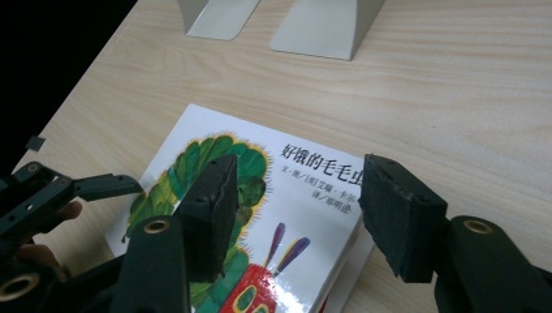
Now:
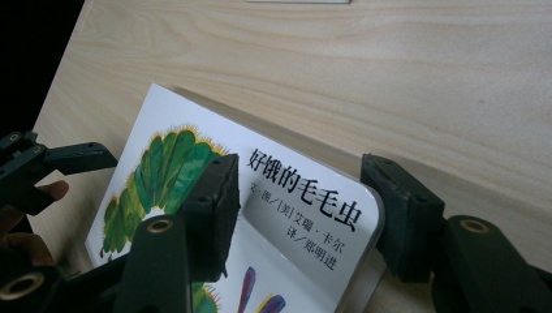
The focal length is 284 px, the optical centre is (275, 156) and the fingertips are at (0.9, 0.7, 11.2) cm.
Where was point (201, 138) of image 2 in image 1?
[238, 140]
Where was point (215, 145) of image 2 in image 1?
[252, 144]
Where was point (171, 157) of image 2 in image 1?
[208, 155]
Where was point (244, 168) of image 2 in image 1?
[277, 158]
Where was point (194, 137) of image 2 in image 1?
[232, 140]
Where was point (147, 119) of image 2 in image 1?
[184, 129]
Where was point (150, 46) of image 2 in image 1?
[181, 73]
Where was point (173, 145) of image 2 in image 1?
[211, 147]
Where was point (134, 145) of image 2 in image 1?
[169, 149]
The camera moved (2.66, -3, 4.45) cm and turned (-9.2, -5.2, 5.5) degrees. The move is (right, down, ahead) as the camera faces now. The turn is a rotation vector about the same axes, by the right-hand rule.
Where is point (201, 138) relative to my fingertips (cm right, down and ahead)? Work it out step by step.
In image 1: (238, 140)
Lens distortion: small
Corrected for the turn = (238, 140) rotated by (9.2, 5.2, -5.5) degrees = (260, 96)
Disparity in x = 260 - 201 = 59 px
Pixels from centre = 260 - 275 = -15 px
Depth = (focal length · move right - pixels from centre · move ahead) / disparity = (284 · 2.66 - (-15) · 4.45) / 59 = (755.44 - (-66.75)) / 59 = 822.19 / 59 = 13.9 cm
Right of the camera = (x - centre x) · depth / focal length = (201 - 275) · 13.9 / 284 = -3.6 cm
Down from the camera = (y - centre y) · depth / focal length = (138 - 156) · 13.9 / 284 = -0.9 cm
Offset = (right, down, depth) - fingertips = (-3.6, -0.9, 13.9) - (0.9, 0.7, 11.2) = (-4.5, -1.6, 2.7) cm
Between the fingers? no
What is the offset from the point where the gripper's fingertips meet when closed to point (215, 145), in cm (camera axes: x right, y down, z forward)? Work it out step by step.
In image 1: (252, 144)
Lens distortion: small
Corrected for the turn = (252, 144) rotated by (9.2, 5.2, -5.5) degrees = (274, 99)
Disparity in x = 274 - 215 = 59 px
Pixels from centre = 274 - 275 = -1 px
Depth = (focal length · move right - pixels from centre · move ahead) / disparity = (284 · 2.66 - (-1) · 4.45) / 59 = (755.44 - (-4.45)) / 59 = 759.89 / 59 = 12.9 cm
Right of the camera = (x - centre x) · depth / focal length = (215 - 275) · 12.9 / 284 = -2.7 cm
Down from the camera = (y - centre y) · depth / focal length = (145 - 156) · 12.9 / 284 = -0.5 cm
Offset = (right, down, depth) - fingertips = (-2.7, -0.5, 12.9) - (0.9, 0.7, 11.2) = (-3.6, -1.2, 1.7) cm
Between the fingers? no
